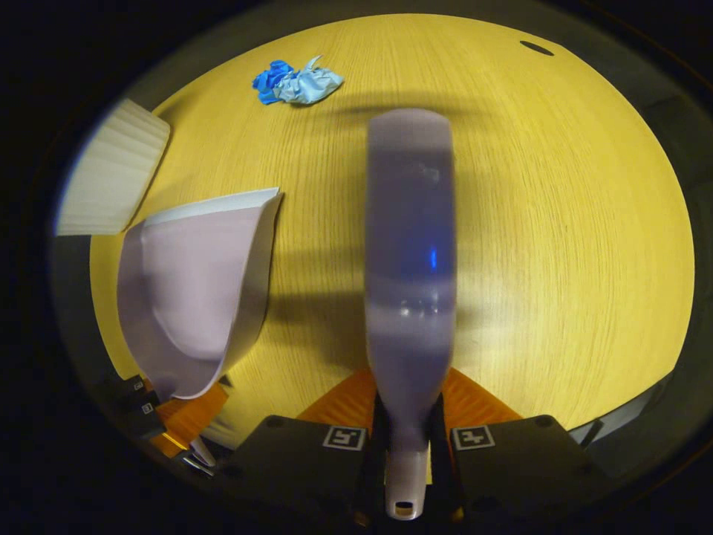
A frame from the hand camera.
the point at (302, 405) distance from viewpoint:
15.4 cm.
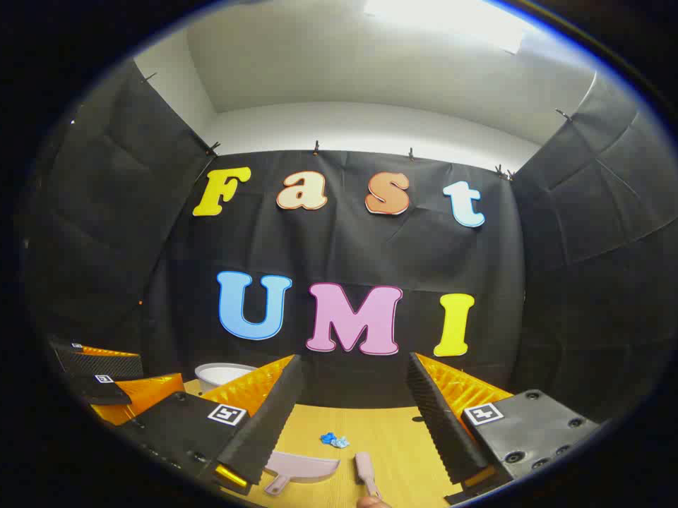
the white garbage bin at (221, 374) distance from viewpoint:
47.5 cm.
